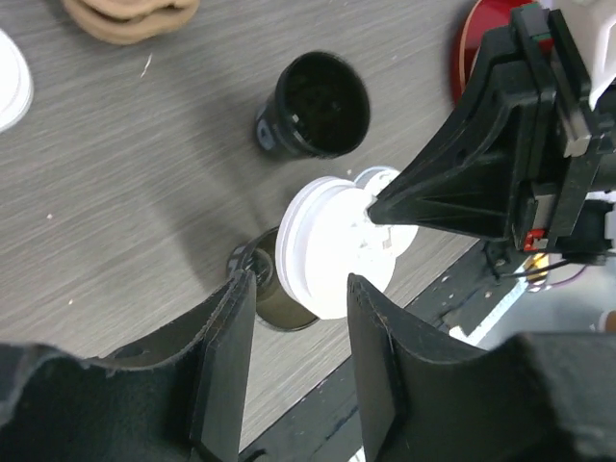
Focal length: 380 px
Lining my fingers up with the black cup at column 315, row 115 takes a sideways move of 1.2 centimetres to the right.
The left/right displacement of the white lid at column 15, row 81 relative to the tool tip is 21.3 centimetres to the left.
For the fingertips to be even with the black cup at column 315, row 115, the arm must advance 26.2 centimetres.
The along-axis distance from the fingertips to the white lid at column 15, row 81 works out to 18.5 centimetres.
